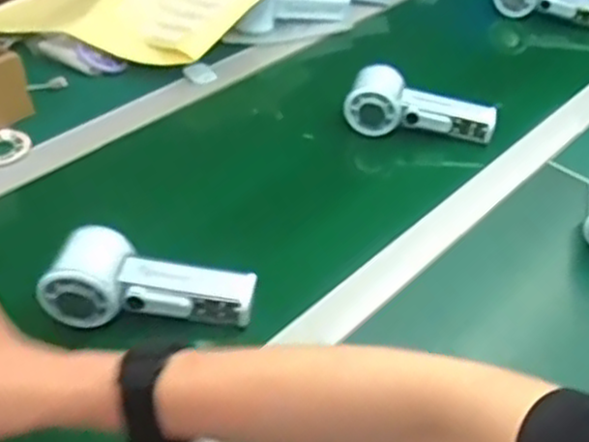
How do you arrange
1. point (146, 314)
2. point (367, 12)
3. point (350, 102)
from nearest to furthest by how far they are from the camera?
point (146, 314) → point (350, 102) → point (367, 12)

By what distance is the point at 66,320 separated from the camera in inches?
23.46

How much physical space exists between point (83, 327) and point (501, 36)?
751 mm

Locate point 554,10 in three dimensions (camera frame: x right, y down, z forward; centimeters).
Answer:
(36.2, -29.4, 99.7)

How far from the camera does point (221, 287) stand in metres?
0.596

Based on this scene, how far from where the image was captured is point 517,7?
102.8 centimetres

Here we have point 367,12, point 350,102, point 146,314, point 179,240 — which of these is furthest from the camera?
point 367,12

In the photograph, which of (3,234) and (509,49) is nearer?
(3,234)

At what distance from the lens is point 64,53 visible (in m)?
0.889

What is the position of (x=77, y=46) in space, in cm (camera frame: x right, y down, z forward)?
(-25.0, -20.2, 88.5)

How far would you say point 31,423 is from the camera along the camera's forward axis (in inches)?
16.51

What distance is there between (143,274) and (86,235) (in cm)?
5.4

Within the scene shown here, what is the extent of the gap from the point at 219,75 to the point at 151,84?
0.082 metres

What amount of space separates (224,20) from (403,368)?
0.602 m

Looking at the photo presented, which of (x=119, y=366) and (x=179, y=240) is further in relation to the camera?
(x=179, y=240)

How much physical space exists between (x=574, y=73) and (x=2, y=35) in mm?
774

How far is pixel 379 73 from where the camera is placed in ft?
2.538

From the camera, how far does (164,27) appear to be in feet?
2.912

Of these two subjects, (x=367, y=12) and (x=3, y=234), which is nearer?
(x=3, y=234)

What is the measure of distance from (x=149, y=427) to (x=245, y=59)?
602 millimetres

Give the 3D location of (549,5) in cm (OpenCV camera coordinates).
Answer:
(35.6, -30.1, 100.0)

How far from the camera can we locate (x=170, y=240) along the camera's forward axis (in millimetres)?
874

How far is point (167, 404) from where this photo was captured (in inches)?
15.85
